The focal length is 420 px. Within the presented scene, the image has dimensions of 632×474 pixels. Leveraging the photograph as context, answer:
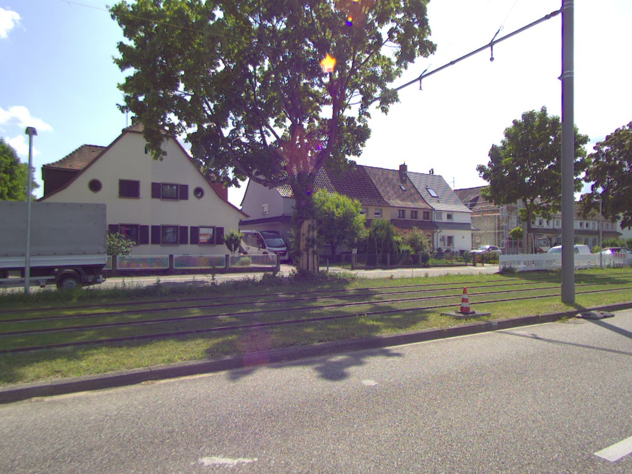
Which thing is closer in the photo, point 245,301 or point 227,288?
point 245,301

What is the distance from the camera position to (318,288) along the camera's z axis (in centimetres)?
1427

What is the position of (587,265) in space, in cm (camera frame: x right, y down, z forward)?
(1744, 178, 2790)

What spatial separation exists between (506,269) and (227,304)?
18.3 m

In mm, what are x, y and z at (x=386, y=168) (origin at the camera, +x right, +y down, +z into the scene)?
(8270, -7758, 50096)

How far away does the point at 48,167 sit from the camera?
25401 mm

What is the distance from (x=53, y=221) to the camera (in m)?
12.5

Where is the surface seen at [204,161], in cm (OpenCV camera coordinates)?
(-474, -306, 1758)

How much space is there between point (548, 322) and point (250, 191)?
36.4 m

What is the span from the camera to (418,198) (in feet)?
158

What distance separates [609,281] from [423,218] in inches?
1193

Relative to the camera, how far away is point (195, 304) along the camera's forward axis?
10.4 metres

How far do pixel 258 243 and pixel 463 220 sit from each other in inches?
1093

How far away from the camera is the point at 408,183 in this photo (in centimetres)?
4984

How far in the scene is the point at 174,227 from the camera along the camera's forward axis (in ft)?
92.5

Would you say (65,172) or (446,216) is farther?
(446,216)

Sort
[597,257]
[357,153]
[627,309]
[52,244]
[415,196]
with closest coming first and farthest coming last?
[627,309], [52,244], [357,153], [597,257], [415,196]

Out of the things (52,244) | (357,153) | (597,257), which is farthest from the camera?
(597,257)

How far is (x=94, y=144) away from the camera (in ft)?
95.2

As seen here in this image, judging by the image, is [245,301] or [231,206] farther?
[231,206]

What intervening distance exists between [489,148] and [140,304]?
80.7 feet

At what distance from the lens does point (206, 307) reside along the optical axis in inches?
397

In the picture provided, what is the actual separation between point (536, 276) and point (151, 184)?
22.9 metres
